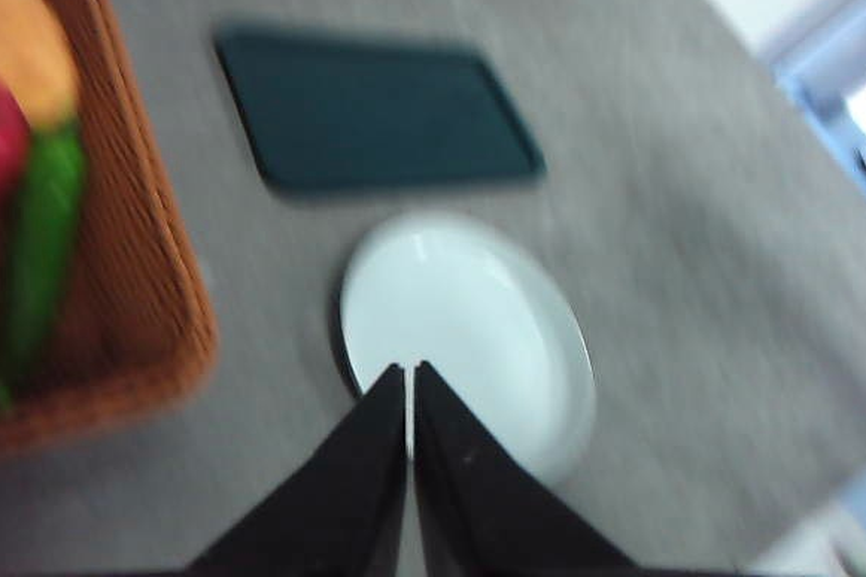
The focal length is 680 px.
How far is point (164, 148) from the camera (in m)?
0.425
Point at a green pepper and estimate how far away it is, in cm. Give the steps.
Location: (52, 181)
Edge pixels: (18, 387), (61, 128)
Size in the image = √((61 − 18)² + (387 − 128)²) = 263 px
Real size ≈ 13.0 cm
Distance from the camera = focal length × real size ÷ size in the image = 680 × 13.0 ÷ 263 = 33.6 cm
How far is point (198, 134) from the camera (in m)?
0.444
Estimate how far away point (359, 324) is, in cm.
41.4
